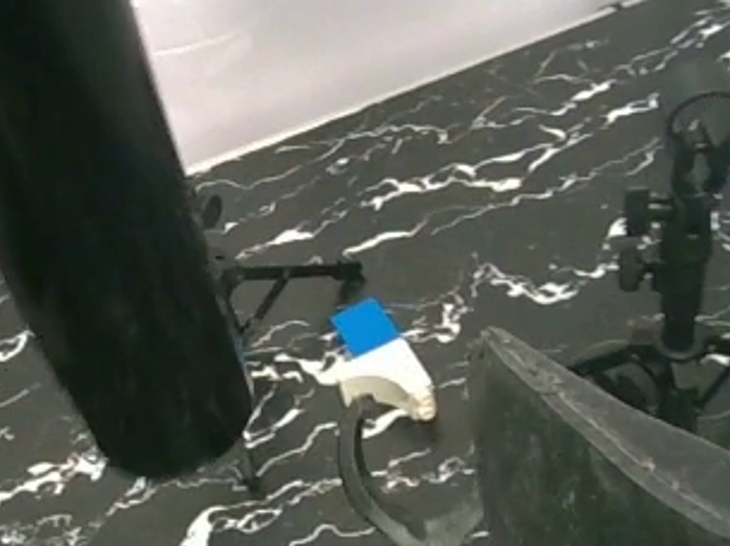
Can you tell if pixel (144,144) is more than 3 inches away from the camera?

yes

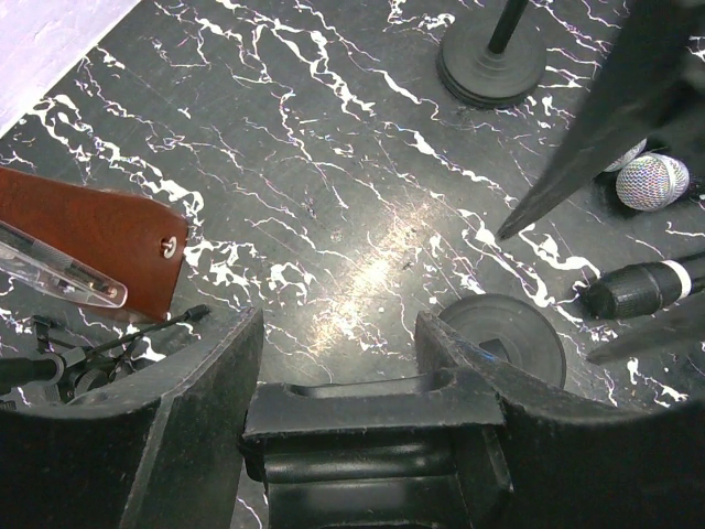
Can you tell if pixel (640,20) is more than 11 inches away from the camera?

no

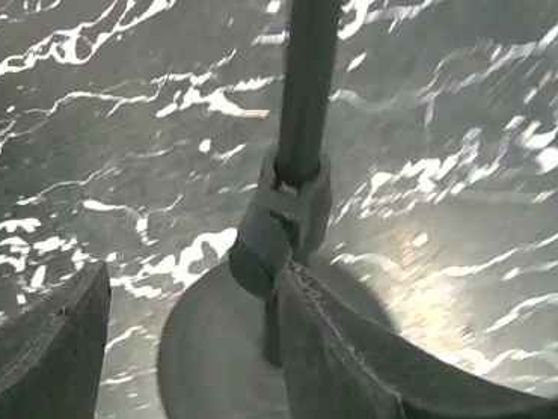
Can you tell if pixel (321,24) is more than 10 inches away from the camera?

no

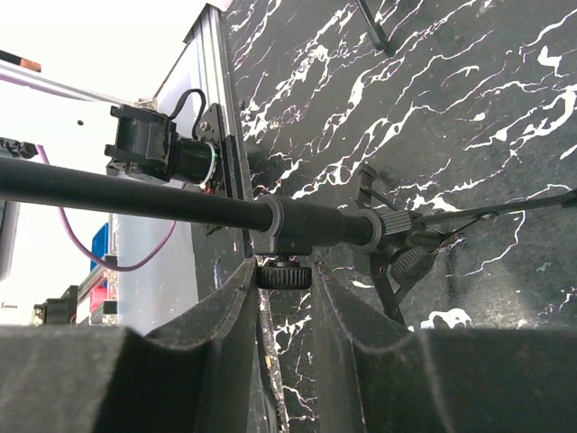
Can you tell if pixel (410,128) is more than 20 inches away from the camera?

no

